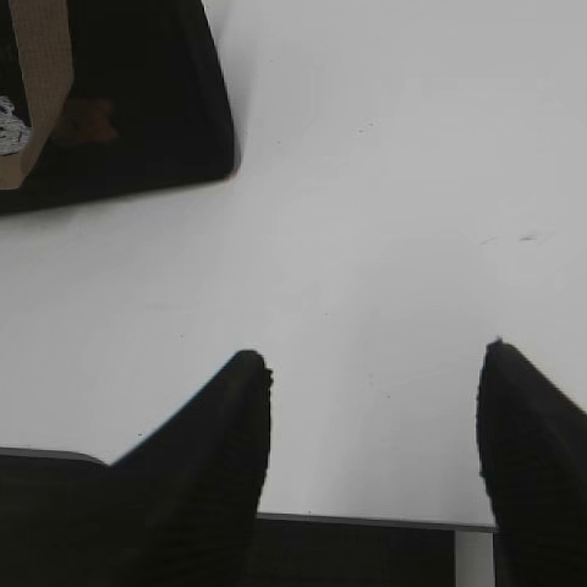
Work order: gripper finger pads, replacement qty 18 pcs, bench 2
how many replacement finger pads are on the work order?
The work order lists 18 pcs.
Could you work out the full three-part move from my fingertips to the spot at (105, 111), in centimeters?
left: 15.1, up: 1.3, forward: 25.8
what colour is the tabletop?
White or light grey
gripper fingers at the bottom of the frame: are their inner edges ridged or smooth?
Ridged
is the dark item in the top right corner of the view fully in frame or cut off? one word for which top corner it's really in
Left
